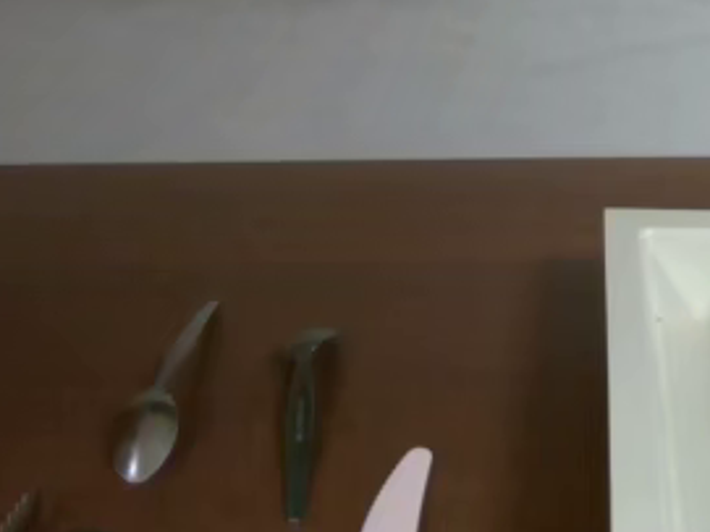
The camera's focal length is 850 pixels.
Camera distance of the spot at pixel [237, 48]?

61.2 cm

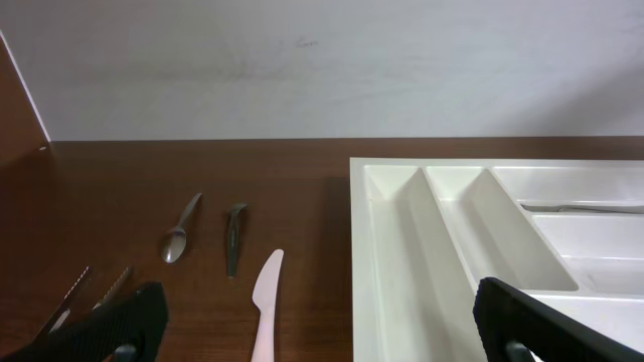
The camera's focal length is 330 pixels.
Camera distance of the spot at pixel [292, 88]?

57.4 cm

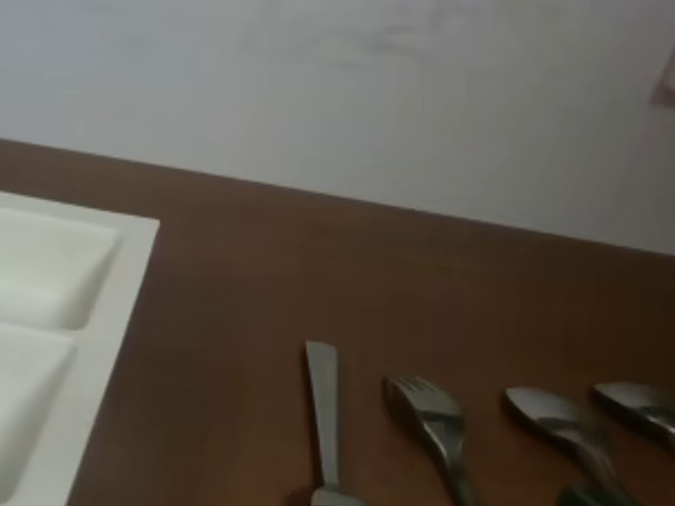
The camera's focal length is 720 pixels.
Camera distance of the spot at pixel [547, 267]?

61.4 cm

